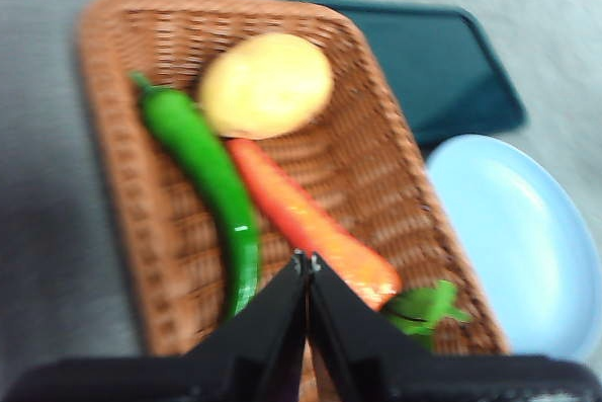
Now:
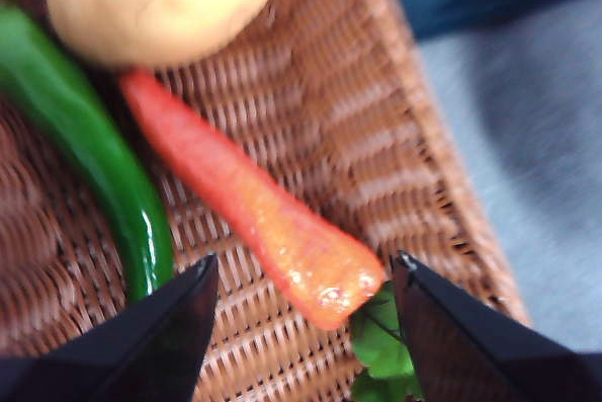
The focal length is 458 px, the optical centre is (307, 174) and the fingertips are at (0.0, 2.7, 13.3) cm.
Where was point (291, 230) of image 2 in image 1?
[343, 245]
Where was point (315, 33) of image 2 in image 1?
[345, 131]
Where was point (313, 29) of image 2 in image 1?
[344, 129]
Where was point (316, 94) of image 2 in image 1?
[343, 170]
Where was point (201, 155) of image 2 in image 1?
[285, 193]
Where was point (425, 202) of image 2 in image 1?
[425, 238]
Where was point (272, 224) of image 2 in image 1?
[330, 241]
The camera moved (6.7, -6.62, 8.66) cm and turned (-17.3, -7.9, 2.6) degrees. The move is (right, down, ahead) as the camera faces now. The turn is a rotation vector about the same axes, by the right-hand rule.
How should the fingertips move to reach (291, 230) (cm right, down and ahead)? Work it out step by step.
Same point in image 1: (343, 245)
Lens distortion: small
Corrected for the turn = (343, 245) rotated by (17.3, 7.9, -2.6) degrees = (408, 102)
Shift in y = 102 - 230 = -128 px
Pixels from centre = 102 - 174 = -72 px
Depth = (focal length * move down - pixels from centre * move ahead) / shift = (458 * (-6.62) - (-72) * 8.66) / (-128) = (-3031.96 - (-623.52)) / (-128) = -2408.44 / (-128) = 18.8 cm
Right of the camera = (x - centre x) * depth / focal length = (291 - 307) * 18.8 / 458 = -0.7 cm
Down from the camera = (y - centre y) * depth / focal length = (230 - 174) * 18.8 / 458 = 2.3 cm
Offset = (right, down, depth) - fingertips = (-0.7, 2.3, 18.8) - (0.0, 2.7, 13.3) = (-0.7, -0.4, 5.5) cm
If I closed now, would that point be between the fingertips? no
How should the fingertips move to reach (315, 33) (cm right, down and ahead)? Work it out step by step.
Same point in image 1: (345, 131)
Lens distortion: small
Corrected for the turn = (345, 131) rotated by (17.3, 7.9, -2.6) degrees = (410, -24)
Shift in x = 410 - 315 = 95 px
Pixels from centre = 410 - 307 = 103 px
Depth = (focal length * move right - pixels from centre * move ahead) / shift = (458 * 6.7 - 103 * 8.66) / 95 = (3068.6 - 891.98) / 95 = 2176.62 / 95 = 22.9 cm
Right of the camera = (x - centre x) * depth / focal length = (315 - 307) * 22.9 / 458 = 0.4 cm
Down from the camera = (y - centre y) * depth / focal length = (33 - 174) * 22.9 / 458 = -7.0 cm
Offset = (right, down, depth) - fingertips = (0.4, -7.0, 22.9) - (0.0, 2.7, 13.3) = (0.4, -9.7, 9.6) cm
If I closed now, would that point be between the fingertips? no
